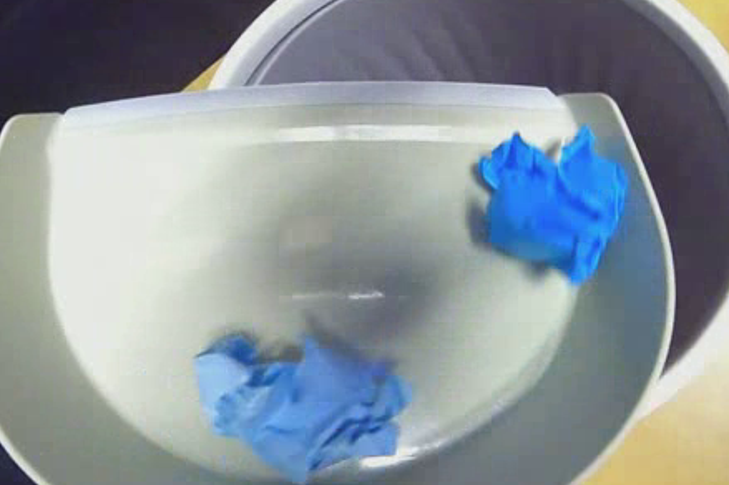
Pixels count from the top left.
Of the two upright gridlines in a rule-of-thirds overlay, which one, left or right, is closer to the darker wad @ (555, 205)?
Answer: right
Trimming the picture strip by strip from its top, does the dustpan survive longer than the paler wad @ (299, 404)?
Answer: no
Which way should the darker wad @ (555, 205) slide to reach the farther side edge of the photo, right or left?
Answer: left
